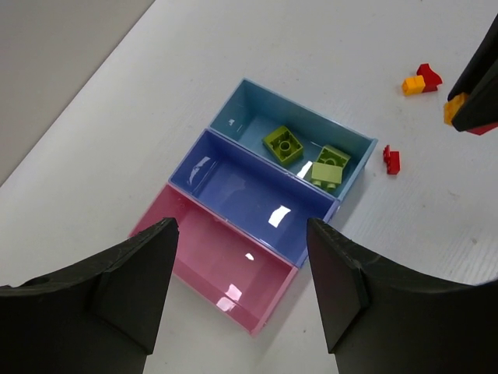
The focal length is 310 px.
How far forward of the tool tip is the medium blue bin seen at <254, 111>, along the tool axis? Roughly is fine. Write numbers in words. twenty-five centimetres
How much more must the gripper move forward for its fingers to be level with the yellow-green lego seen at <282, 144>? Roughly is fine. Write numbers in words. twenty centimetres
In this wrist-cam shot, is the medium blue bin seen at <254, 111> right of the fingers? yes
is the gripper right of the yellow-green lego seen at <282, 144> no
